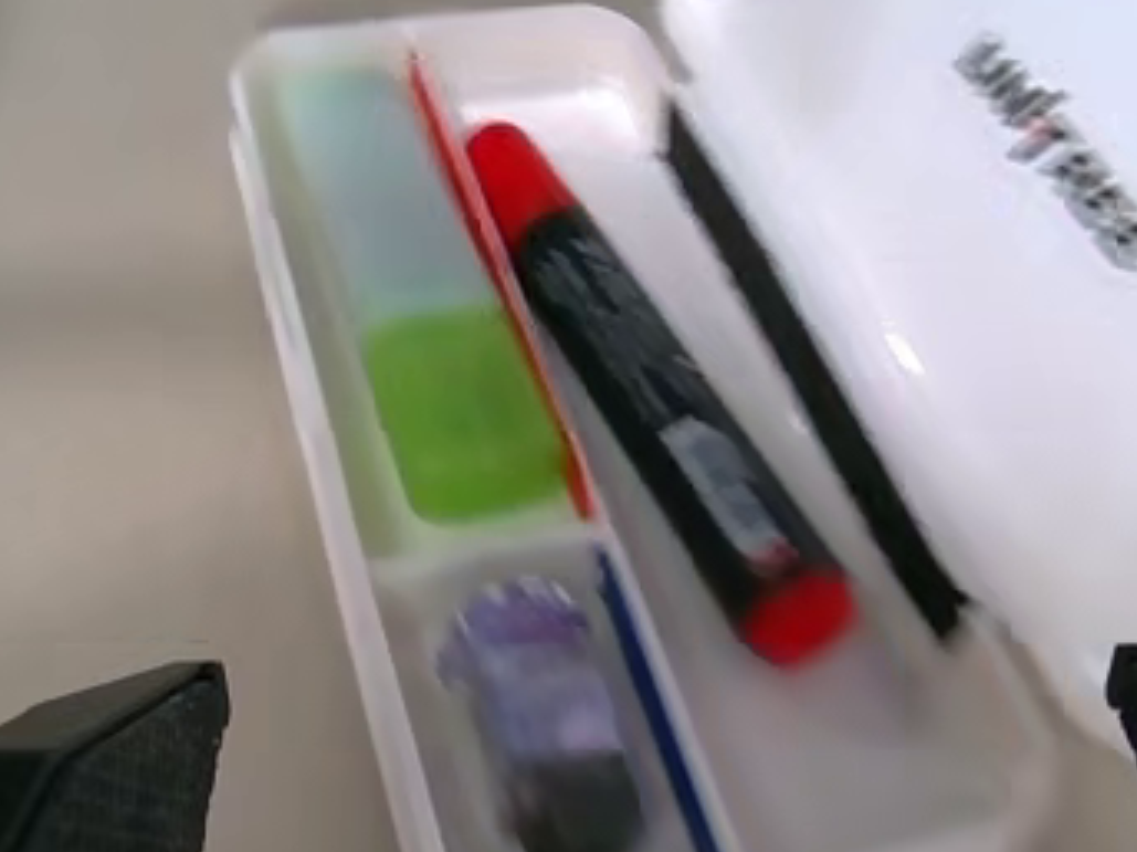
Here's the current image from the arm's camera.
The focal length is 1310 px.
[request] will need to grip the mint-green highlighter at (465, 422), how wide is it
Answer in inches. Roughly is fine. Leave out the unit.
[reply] 1
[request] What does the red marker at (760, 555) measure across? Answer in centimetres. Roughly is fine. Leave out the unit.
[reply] 2
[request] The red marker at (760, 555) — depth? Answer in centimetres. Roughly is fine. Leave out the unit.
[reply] 20
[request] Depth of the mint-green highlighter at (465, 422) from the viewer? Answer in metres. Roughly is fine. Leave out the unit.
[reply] 0.22
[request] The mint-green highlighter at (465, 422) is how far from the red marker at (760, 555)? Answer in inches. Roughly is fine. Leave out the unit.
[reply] 2
